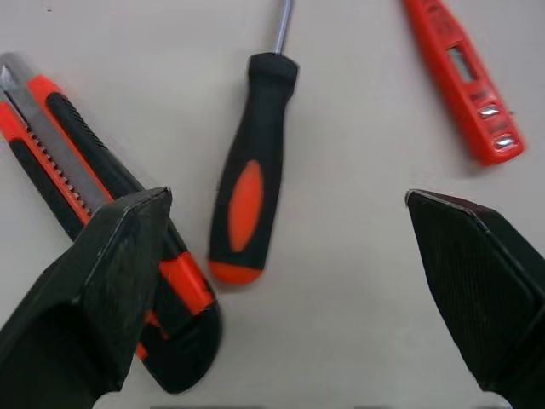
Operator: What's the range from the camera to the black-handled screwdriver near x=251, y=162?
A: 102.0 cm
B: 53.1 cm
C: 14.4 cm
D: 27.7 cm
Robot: C
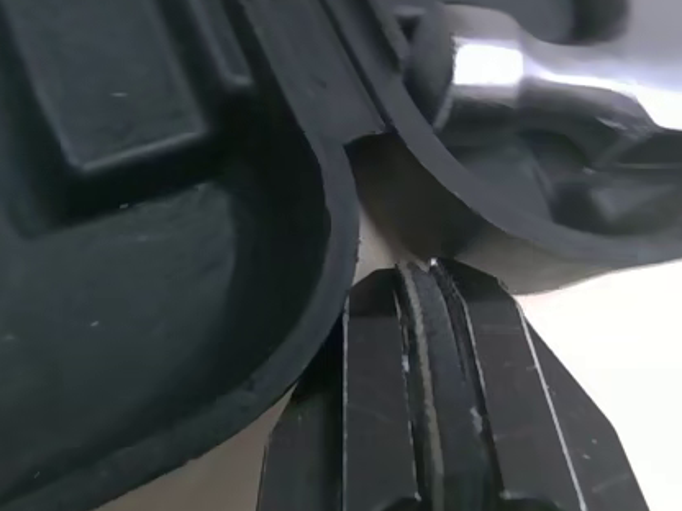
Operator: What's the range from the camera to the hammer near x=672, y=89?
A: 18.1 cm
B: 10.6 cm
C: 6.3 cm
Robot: B
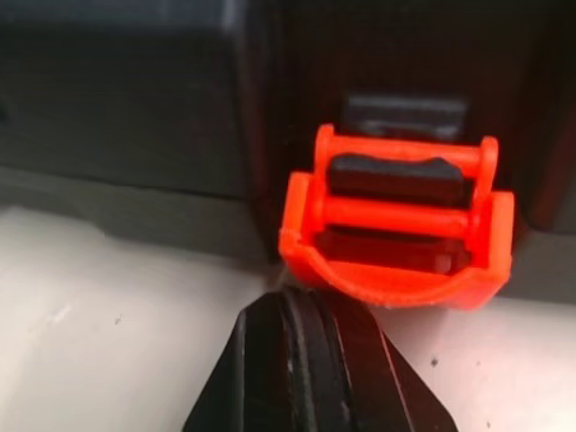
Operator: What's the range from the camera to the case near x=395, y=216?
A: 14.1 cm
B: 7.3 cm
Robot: B
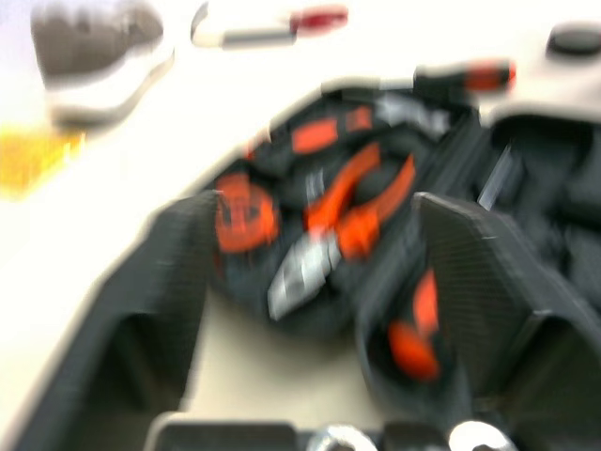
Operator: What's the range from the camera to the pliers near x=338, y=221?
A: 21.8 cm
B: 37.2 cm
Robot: A
